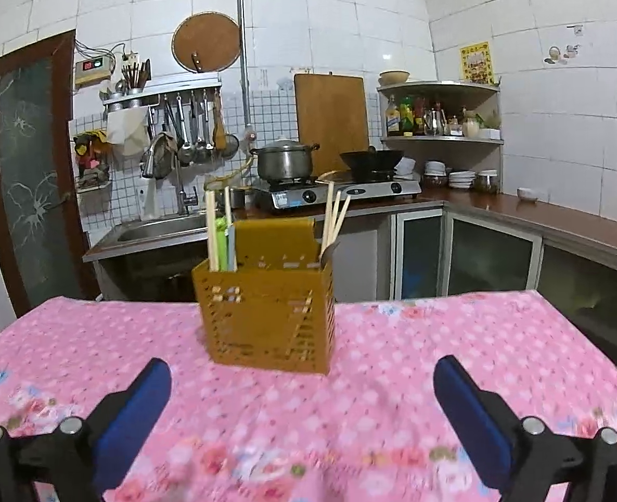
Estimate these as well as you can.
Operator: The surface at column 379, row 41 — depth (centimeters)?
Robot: 168.9
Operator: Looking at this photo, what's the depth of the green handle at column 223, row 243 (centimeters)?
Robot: 39.9
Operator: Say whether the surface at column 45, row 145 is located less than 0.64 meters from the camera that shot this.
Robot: no
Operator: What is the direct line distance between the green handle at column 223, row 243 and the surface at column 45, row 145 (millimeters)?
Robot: 1566
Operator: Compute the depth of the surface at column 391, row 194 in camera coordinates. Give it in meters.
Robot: 1.368
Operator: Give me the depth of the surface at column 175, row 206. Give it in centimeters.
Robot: 151.6
